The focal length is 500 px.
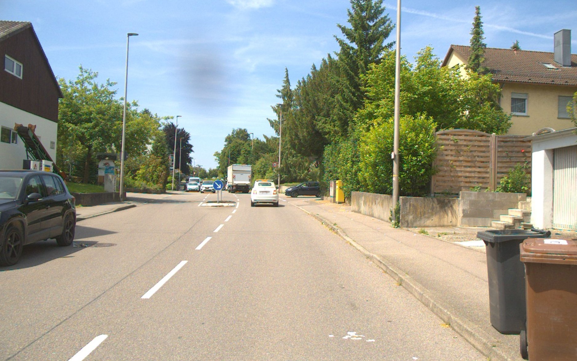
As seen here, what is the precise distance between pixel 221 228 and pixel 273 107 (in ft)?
164

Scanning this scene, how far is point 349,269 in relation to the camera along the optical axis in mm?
8450

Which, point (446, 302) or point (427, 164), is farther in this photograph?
point (427, 164)

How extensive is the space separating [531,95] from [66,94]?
29.1 meters

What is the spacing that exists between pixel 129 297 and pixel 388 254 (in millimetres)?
4939

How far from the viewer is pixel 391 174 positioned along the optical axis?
15931 mm

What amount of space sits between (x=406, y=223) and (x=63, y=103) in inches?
1086

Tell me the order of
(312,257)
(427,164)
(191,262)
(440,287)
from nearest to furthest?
(440,287) → (191,262) → (312,257) → (427,164)

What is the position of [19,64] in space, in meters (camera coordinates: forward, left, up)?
(24.87, 13.45, 5.54)

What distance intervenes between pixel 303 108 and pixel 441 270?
88.4 ft

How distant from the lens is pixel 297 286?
7.07m

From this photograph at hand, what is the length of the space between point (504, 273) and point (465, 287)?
6.56 ft

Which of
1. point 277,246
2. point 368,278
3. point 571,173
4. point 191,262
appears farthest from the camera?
point 571,173

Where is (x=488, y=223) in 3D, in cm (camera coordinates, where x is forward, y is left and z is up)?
(1486, -602, -124)

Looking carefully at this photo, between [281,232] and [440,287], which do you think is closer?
[440,287]

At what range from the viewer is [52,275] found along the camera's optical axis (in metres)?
7.93

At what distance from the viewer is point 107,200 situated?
2766 cm

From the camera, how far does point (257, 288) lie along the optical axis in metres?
6.98

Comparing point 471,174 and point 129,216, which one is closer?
point 471,174

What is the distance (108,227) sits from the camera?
1571cm

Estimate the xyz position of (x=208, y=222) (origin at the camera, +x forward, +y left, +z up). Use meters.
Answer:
(17.77, 2.87, -1.42)

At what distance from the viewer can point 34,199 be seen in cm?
961

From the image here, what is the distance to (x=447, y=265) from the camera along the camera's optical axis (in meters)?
8.07
